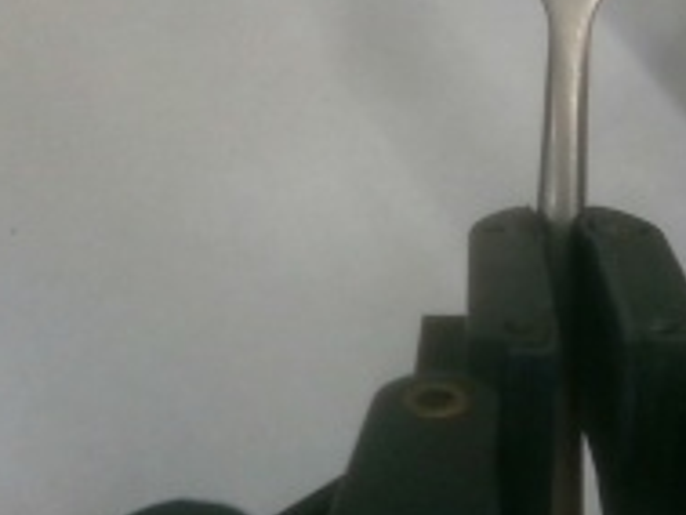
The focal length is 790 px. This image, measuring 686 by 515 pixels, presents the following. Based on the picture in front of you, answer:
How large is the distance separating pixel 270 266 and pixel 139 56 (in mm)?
63

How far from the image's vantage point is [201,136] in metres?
0.20

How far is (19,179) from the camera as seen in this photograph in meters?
0.20

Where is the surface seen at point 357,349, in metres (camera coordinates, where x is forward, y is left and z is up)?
(0.182, -0.004, -0.021)

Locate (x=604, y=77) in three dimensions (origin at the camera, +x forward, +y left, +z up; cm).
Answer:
(17.7, -6.1, 4.2)

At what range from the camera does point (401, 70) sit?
0.19 m

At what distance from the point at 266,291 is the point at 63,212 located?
5.4 centimetres

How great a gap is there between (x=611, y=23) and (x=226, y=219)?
102 millimetres

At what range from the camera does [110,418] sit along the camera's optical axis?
19.2 centimetres

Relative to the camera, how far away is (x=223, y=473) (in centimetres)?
18.5

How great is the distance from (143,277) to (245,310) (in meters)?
0.03

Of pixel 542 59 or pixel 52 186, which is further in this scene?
pixel 52 186

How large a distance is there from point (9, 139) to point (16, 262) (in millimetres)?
31

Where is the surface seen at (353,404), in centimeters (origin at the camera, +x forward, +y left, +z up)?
(18.1, -0.3, -3.3)

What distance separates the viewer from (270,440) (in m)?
0.18

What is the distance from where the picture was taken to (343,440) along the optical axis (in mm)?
180

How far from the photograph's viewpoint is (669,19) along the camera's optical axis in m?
0.17

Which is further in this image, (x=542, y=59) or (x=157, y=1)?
(x=157, y=1)

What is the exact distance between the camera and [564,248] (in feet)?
0.28

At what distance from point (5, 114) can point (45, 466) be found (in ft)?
0.28
